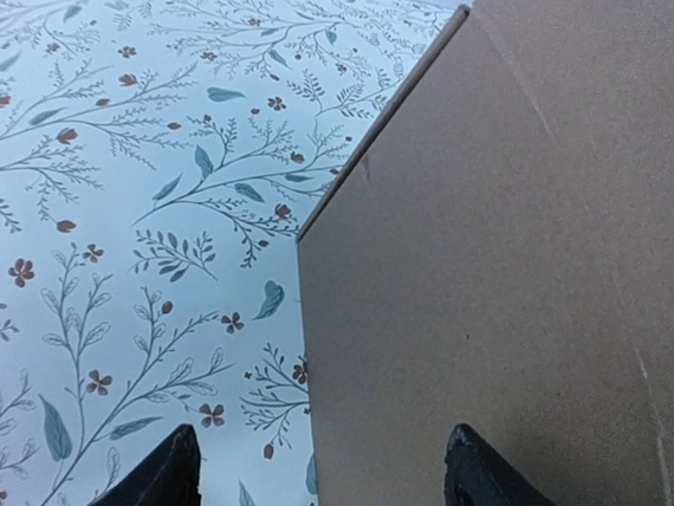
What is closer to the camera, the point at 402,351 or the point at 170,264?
the point at 402,351

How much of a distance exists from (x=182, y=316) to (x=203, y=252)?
1.70 inches

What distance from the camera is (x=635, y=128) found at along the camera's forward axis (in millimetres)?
72

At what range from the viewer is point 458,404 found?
0.12 m

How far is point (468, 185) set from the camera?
0.410 feet

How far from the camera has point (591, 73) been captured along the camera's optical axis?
82mm

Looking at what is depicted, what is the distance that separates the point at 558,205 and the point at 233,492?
0.20m

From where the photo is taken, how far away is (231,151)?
0.28 m

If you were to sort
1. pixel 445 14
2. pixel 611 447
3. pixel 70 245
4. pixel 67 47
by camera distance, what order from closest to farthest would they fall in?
pixel 611 447 → pixel 70 245 → pixel 67 47 → pixel 445 14

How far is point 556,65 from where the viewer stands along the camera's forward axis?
9.3cm

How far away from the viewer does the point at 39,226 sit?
0.645 feet

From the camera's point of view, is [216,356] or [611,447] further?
[216,356]

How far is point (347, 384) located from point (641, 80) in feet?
0.55

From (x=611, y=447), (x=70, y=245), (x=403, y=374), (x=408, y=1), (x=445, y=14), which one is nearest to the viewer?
(x=611, y=447)

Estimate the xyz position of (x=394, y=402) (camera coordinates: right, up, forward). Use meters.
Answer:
(0.023, -0.059, 0.150)

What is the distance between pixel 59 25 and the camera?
0.885 feet

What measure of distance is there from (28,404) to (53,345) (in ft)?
0.12

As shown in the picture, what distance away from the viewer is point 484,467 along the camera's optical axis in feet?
0.24

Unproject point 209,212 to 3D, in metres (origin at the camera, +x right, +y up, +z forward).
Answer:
(-0.082, 0.026, 0.251)

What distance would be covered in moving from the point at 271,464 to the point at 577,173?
19.5cm

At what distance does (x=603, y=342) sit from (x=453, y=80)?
0.332 feet

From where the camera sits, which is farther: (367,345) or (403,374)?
(367,345)

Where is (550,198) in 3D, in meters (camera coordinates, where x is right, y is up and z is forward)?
(0.056, 0.014, 0.096)
